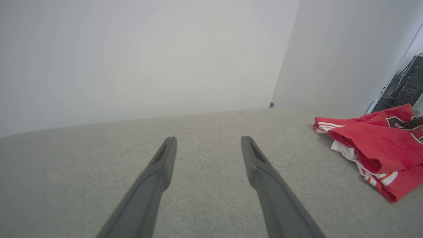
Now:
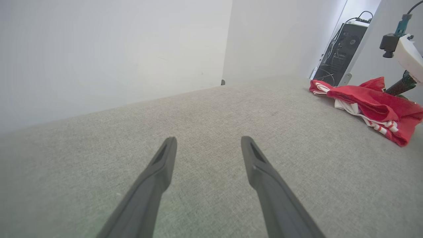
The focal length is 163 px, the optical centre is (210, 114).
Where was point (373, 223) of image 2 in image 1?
[351, 207]
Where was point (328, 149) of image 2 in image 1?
[338, 163]
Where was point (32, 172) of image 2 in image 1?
[162, 139]
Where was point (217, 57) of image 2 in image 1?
[268, 83]
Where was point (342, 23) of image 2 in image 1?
[414, 56]
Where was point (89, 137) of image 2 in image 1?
[185, 127]
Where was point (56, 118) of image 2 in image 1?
[149, 115]
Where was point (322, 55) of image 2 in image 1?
[384, 87]
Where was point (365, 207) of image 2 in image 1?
[349, 198]
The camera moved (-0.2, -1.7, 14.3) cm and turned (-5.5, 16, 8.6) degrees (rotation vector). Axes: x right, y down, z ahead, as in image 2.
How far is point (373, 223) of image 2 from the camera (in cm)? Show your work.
Same point in image 1: (351, 207)
Lens distortion: too large to triangulate
Depth by eye ≈ 13.7 cm
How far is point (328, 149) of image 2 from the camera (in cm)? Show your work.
Same point in image 1: (338, 163)
Lens distortion: small
With the camera's turn undone = (338, 163) rotated by (5.5, -16, -8.6) degrees = (279, 127)
Shift in x = 279 - 328 = -49 px
Pixels from centre = 279 - 210 = 69 px
Depth = (focal length * move right - pixels from centre * move ahead) / shift = (163 * (-0.2) - 69 * 14.3) / (-49) = (-32.6 - 986.7) / (-49) = -1019.3 / (-49) = 20.8 cm
